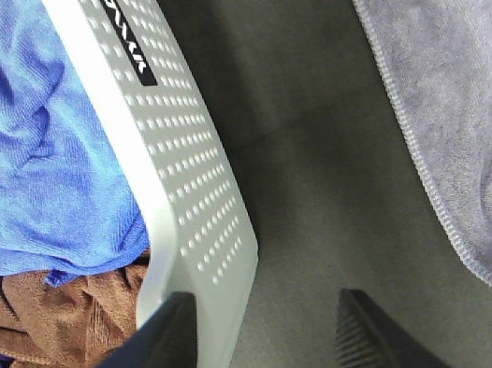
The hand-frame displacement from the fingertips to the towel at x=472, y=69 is 128 millimeters right, 49 millimeters up and 185 millimeters forward.
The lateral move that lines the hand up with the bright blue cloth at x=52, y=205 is 119 millimeters left.
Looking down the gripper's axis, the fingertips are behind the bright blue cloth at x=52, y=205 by 150 millimeters.
